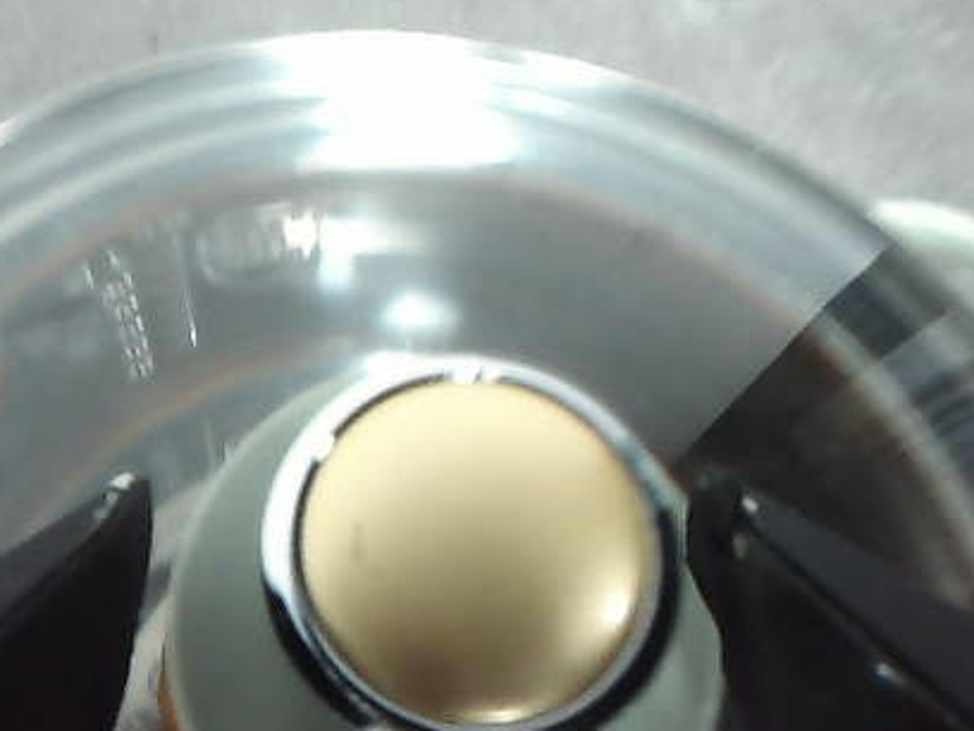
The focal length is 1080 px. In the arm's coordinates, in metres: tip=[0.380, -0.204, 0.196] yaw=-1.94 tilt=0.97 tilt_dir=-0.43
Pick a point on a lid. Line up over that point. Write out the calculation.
Lid: at (223, 230)
Where the gripper would land: (423, 510)
Error right in the picture ≈ -0.035 m
Error up in the picture ≈ 0.080 m
Picture right, in the arm's axes = (cos(yaw), sin(yaw)) = (cos(-1.94), sin(-1.94)) = (-0.361, -0.933)
Picture up, in the arm's axes = (-sin(yaw), cos(yaw)) = (0.933, -0.361)
Move = error right * picture right + error up * picture up = -0.035 * (-0.361, -0.933) + 0.080 * (0.933, -0.361) = (0.087, 0.004) m
Target = tip + move = (0.380, -0.204) + (0.087, 0.004) = (0.467, -0.200) m
Distance to move = sqrt(0.087^2 + 0.004^2) = 0.087 m
Lined up to begin with (within 0.02 m)? 0.087 >= 0.02, so no
